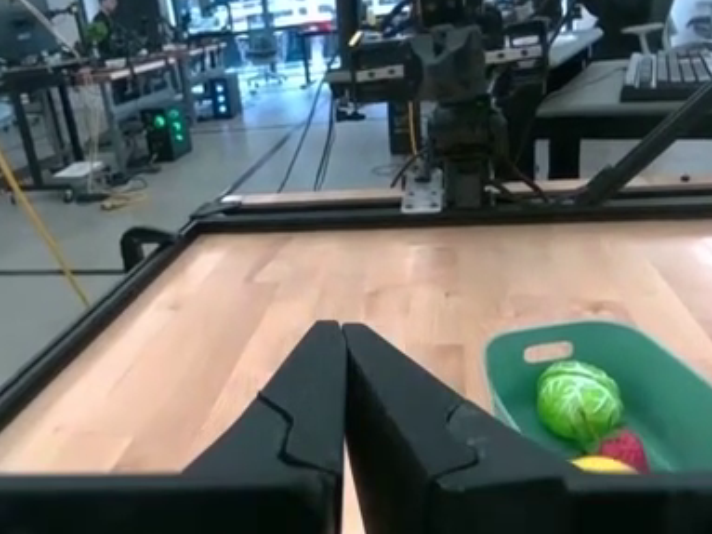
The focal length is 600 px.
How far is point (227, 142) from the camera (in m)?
5.07
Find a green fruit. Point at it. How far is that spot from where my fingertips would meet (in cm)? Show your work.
Where the fingertips would meet: pixel (346, 355), depth ≈ 11.0 cm
Green fruit: pixel (577, 404), depth ≈ 35.2 cm
Forward = object depth - fingertip depth = 35.2 - 11.0 = 24.2 cm
Right of the fingertips ≈ 15.8 cm
Down from the fingertips ≈ 7.2 cm
Distance = √(forward² + right² + down²) = √(24.2² + 15.8² + 7.2²) = 29.8 cm
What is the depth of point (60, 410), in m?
0.48
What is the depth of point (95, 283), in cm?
294.3
